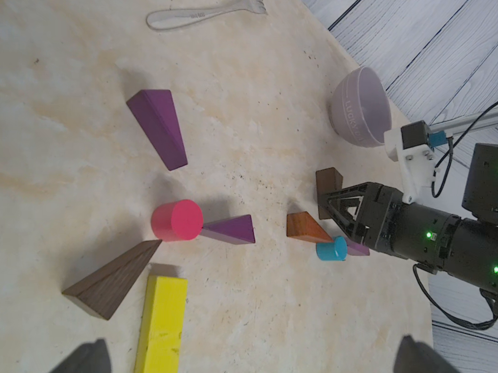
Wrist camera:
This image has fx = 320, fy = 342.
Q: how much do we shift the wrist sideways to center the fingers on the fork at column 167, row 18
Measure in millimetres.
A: The left-right offset of the fork at column 167, row 18 with respect to the end effector is 72 mm to the left.
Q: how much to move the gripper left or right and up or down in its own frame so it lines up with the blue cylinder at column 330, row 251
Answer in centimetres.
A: The sideways and vertical offset from the gripper's axis to the blue cylinder at column 330, row 251 is 10.7 cm to the right and 17.7 cm down.
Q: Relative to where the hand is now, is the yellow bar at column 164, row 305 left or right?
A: Relative to the end effector, the yellow bar at column 164, row 305 falls on the left.
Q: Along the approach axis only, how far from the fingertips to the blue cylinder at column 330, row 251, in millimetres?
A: To be level with the blue cylinder at column 330, row 251, the gripper must still advance 252 mm.
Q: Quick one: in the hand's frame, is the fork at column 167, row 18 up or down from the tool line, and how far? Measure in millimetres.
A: The up/down move of the end effector in its own frame that lines it up with the fork at column 167, row 18 is 71 mm up.
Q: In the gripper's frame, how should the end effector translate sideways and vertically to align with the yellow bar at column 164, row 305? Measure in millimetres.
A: The alignment correction needed for the yellow bar at column 164, row 305 in gripper coordinates is 60 mm to the left and 105 mm down.
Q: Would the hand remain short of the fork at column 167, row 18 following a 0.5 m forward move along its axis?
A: No
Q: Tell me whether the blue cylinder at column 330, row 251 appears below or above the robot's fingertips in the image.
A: In the image, the blue cylinder at column 330, row 251 is above the robot's fingertips.
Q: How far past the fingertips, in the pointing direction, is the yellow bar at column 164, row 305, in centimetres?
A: The fingertips would come level with the yellow bar at column 164, row 305 after a forward move of 11.0 cm.
